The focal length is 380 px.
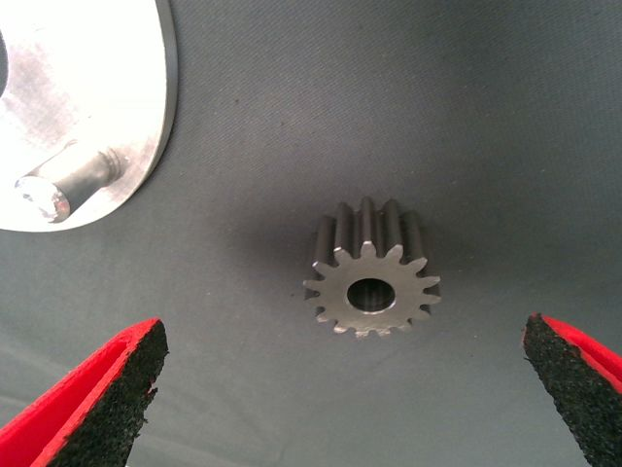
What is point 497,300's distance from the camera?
145mm

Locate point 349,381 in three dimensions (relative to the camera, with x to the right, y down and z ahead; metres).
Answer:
(0.018, 0.070, 0.186)

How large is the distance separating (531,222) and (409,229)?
0.042 m

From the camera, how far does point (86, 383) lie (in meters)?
0.074

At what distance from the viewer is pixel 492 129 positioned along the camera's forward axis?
108mm

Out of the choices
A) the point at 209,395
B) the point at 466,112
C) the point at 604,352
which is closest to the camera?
the point at 604,352

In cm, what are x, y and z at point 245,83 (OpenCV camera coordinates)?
(-1.9, -4.5, 10.7)

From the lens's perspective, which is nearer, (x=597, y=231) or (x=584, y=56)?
(x=584, y=56)

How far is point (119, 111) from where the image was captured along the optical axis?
0.361ft

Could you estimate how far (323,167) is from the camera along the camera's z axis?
4.74 inches

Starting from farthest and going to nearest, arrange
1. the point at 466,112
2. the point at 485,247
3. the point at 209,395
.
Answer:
the point at 209,395 → the point at 485,247 → the point at 466,112

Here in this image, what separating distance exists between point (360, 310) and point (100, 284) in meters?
0.115

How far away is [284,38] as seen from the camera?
100mm

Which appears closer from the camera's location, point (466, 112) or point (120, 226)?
point (466, 112)

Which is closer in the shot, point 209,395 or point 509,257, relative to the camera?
point 509,257

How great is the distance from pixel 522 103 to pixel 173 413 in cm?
23.3

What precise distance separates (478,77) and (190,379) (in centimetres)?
18.9

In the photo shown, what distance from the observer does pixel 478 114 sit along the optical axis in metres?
0.106

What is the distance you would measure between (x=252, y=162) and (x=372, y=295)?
59 mm

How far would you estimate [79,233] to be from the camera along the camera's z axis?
0.147 meters

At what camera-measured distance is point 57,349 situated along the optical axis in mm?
196

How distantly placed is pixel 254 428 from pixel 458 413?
0.117 meters

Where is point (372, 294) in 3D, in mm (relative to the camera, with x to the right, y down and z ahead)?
(20, 18, 126)
